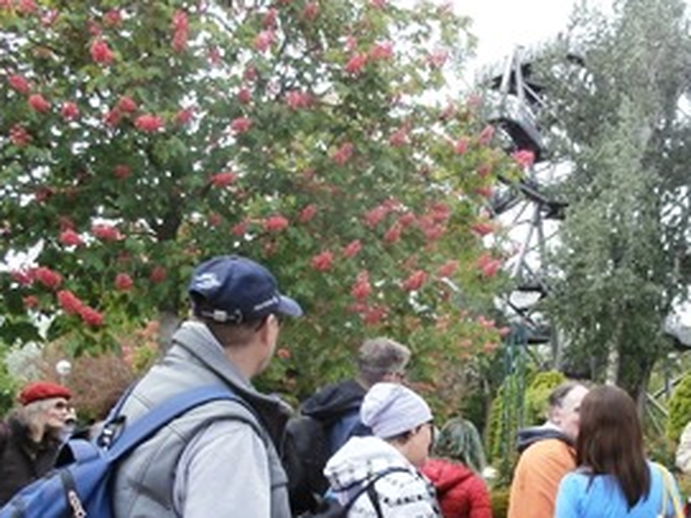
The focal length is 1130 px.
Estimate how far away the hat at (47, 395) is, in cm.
540.0
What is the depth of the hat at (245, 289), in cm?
238.0
